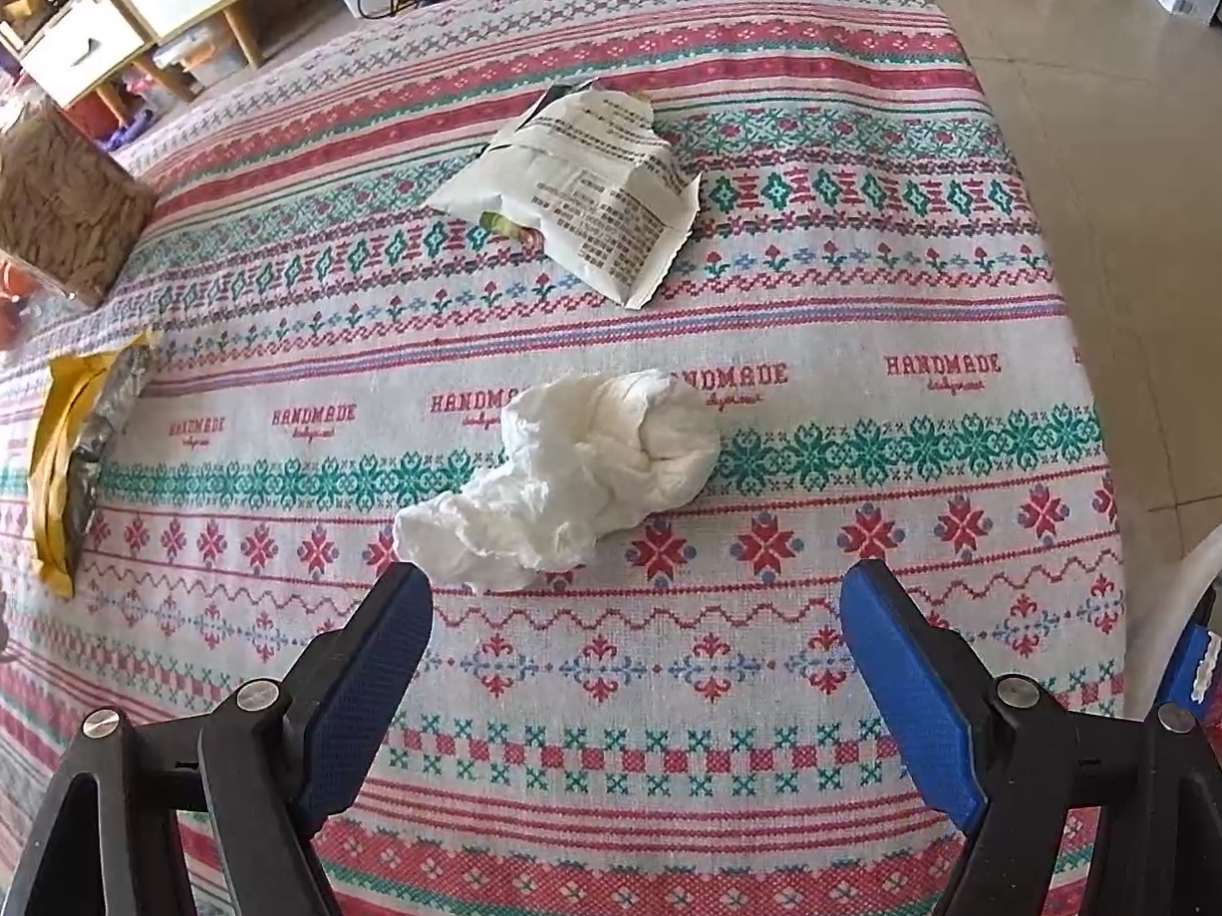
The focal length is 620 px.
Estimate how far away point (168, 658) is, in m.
0.172
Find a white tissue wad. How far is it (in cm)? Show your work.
Pixel: (597, 450)
Edge pixels: (511, 402), (593, 548)
Span in pixels = √((593 − 511)² + (548 − 402)²) = 167 px
Physical span ≈ 4.0 cm
Depth = focal length × physical span ÷ span in pixels = 620 × 4.0 ÷ 167 = 14.9 cm
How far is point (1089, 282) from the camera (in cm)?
48.7
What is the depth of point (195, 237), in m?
0.246
